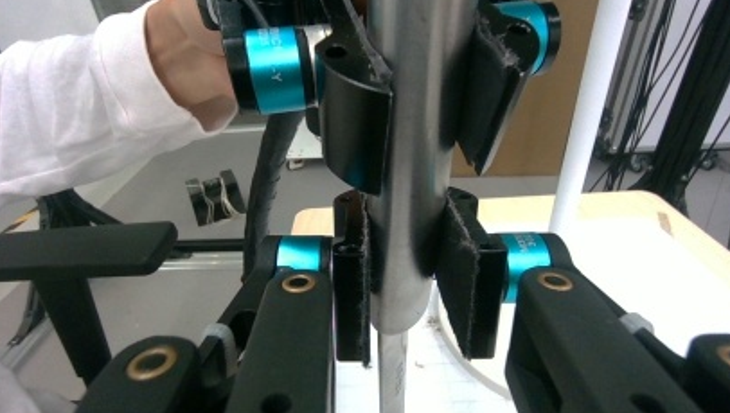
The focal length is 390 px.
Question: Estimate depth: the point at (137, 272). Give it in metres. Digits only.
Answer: 0.434

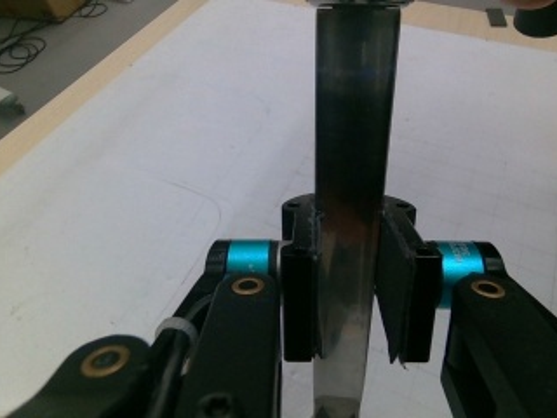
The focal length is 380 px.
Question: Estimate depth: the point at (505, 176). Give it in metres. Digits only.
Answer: 0.313

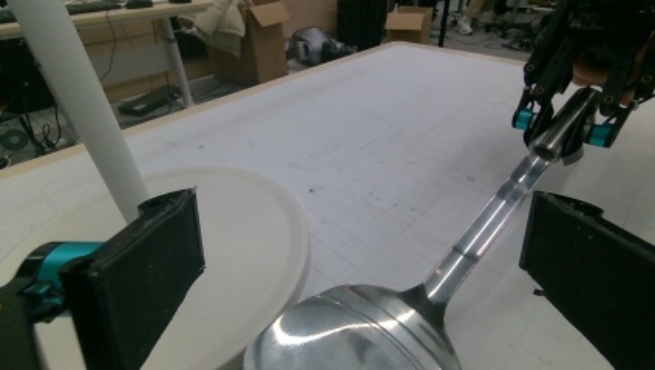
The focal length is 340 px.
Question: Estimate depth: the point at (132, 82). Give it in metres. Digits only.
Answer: 2.235

